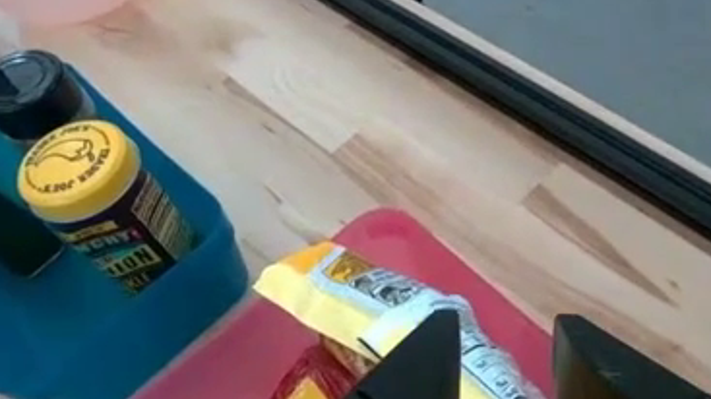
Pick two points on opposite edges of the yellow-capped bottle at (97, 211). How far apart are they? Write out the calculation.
Physical size ≈ 5.1 cm
Edges: (65, 244), (142, 167)
Size in pixels = √((142 − 65)² + (244 − 167)²) = 109 px
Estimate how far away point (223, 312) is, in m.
0.35
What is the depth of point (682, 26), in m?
1.69
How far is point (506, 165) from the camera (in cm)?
39.4
